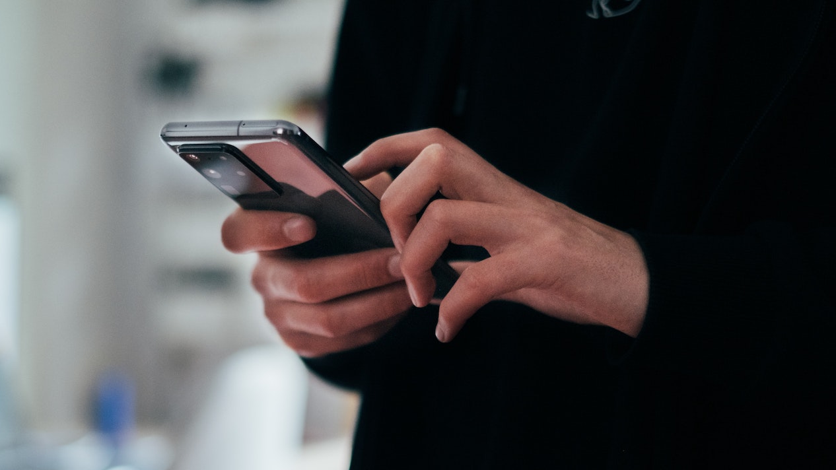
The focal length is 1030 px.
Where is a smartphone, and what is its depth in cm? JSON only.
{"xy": [290, 183], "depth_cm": 46.2}
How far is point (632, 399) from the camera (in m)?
0.45
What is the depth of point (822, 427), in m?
0.44
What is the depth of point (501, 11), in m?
0.55
